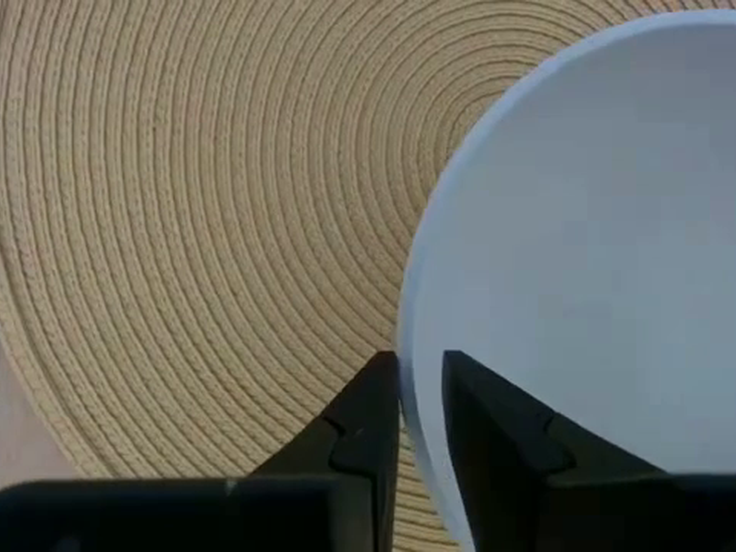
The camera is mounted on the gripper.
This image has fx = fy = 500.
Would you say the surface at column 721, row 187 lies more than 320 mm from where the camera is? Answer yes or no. no
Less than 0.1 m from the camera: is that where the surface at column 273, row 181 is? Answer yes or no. no
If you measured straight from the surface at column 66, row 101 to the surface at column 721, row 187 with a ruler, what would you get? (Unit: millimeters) Best guess: 209 mm.
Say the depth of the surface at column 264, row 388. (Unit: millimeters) Estimated at 175 mm.
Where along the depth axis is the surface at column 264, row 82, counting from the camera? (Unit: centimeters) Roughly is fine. Somewhere near 17 cm.
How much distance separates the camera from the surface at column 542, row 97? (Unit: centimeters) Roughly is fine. Close to 12 cm.
